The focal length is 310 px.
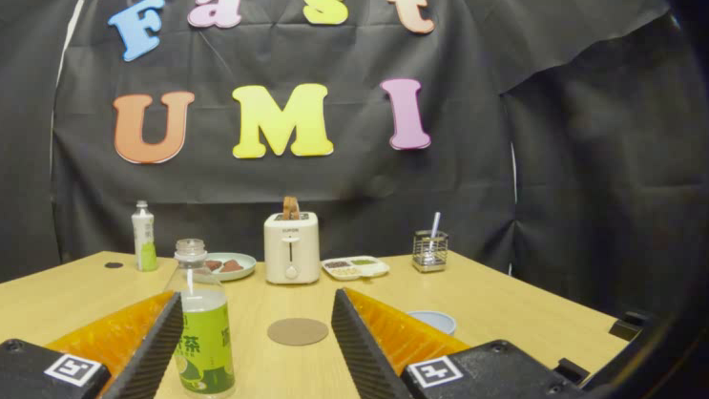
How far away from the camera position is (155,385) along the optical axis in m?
0.075

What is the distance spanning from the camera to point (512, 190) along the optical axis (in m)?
1.114

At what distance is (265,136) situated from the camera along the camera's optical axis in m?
0.948

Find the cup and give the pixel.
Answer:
(435,320)

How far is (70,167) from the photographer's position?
0.703m

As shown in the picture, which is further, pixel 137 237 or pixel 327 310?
pixel 137 237

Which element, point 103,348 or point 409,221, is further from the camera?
point 409,221

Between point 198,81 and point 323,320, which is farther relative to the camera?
point 198,81

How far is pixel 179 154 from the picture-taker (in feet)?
2.833

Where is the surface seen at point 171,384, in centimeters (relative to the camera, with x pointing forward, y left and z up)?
(23.4, 17.5, -24.6)

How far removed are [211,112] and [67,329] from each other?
2.837ft

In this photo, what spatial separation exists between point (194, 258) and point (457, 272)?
62.7cm

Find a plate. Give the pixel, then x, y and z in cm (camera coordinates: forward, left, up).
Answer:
(230, 264), at (73.0, 30.8, -20.0)

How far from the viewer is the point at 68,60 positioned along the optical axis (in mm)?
653

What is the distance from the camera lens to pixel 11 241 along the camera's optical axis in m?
0.465

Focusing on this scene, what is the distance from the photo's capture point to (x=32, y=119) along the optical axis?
54.7 cm

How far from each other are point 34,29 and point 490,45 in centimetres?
184.0

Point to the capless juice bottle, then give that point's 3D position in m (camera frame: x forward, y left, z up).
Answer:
[202,324], at (0.212, 0.115, -0.122)

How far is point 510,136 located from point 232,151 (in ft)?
3.479

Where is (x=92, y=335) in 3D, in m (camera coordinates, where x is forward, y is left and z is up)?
(0.070, 0.088, -0.063)
